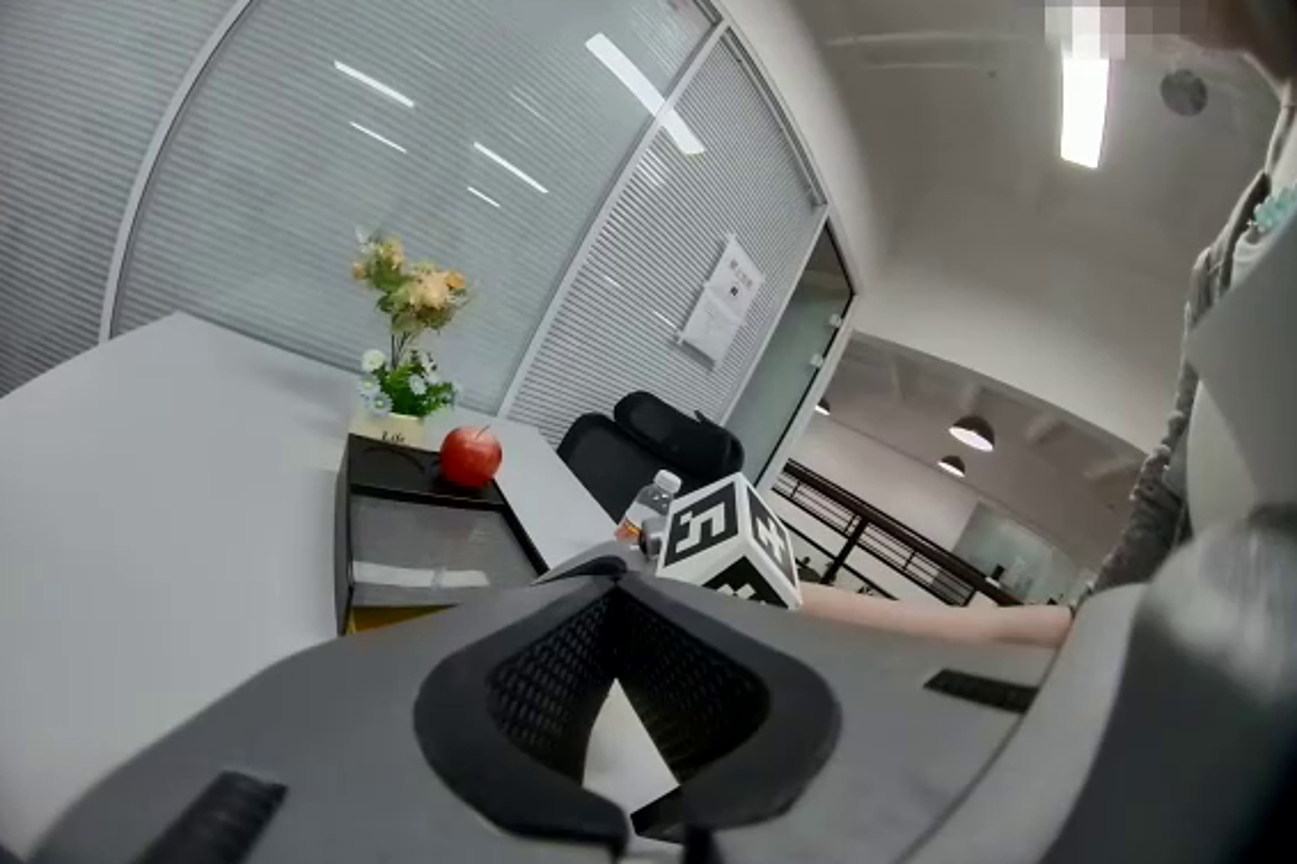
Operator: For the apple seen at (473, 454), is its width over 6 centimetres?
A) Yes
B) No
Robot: A)
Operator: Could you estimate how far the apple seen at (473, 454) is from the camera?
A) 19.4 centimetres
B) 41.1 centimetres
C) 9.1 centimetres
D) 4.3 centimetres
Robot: B)
